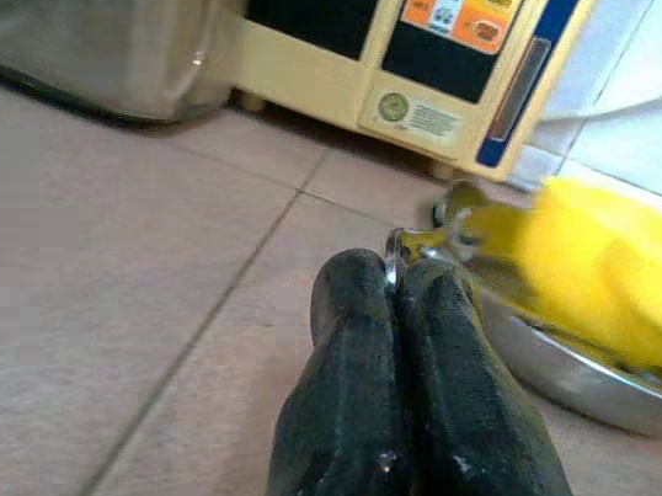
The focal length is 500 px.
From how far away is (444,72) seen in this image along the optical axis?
327mm

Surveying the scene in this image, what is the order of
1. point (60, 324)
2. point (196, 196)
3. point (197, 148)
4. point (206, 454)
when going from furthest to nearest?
point (197, 148), point (196, 196), point (60, 324), point (206, 454)

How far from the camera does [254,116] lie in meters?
0.37

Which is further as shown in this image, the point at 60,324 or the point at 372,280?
the point at 60,324

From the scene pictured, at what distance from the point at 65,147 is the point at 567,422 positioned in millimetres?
237

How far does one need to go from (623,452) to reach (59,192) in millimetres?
226

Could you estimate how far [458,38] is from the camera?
318 mm

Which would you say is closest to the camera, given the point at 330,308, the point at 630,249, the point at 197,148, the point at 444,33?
the point at 330,308

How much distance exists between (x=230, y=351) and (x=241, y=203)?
107mm

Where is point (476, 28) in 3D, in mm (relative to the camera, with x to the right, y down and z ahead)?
(93, -139, 315)

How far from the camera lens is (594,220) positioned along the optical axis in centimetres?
19.0

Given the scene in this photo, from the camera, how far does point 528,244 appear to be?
0.723ft

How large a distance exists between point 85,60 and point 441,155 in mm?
224

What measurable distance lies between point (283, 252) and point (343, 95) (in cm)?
16.6

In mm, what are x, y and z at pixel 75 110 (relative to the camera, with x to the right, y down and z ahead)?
(-134, -72, 271)

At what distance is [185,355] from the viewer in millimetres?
142

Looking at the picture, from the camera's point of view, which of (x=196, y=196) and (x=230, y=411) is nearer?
(x=230, y=411)

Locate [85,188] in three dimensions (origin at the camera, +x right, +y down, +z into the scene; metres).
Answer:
(-0.098, -0.024, 0.206)

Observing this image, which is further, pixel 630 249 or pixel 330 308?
pixel 630 249

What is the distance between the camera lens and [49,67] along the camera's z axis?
0.826ft

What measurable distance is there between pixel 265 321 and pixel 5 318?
72 mm

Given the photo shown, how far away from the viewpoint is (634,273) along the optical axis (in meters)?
0.16

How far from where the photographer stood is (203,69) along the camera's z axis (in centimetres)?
28.6
